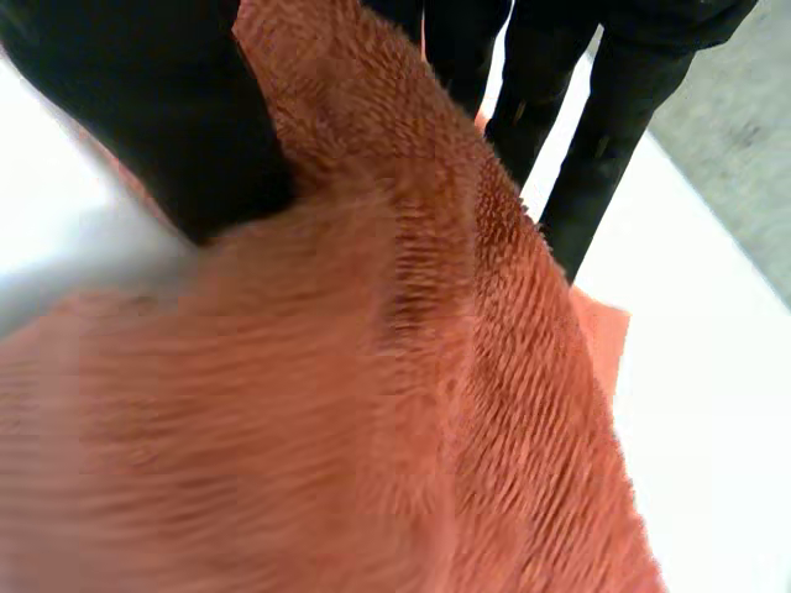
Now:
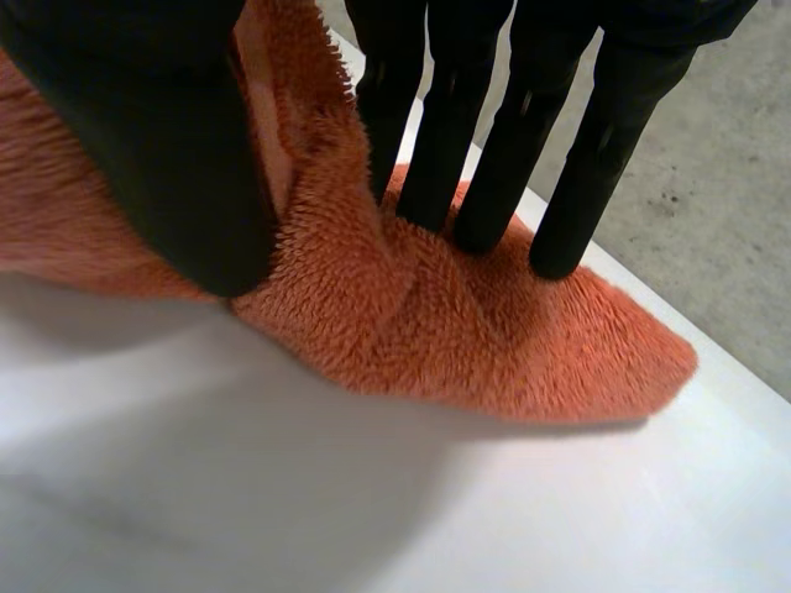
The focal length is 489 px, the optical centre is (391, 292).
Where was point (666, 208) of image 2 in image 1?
[745, 138]
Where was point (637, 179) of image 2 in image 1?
[726, 107]
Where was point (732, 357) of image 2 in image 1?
[762, 278]
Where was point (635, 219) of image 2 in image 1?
[714, 144]
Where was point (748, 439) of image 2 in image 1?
[752, 340]
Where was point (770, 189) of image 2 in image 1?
out of view
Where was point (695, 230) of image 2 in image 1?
[766, 162]
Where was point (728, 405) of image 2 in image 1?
[745, 313]
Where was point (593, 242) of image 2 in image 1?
[669, 160]
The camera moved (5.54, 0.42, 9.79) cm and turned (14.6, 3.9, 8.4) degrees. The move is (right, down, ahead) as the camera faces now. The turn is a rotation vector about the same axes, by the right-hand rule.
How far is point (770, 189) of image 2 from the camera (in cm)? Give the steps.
Same point in image 1: out of view, so can't triangulate
Depth ≈ 42.1 cm
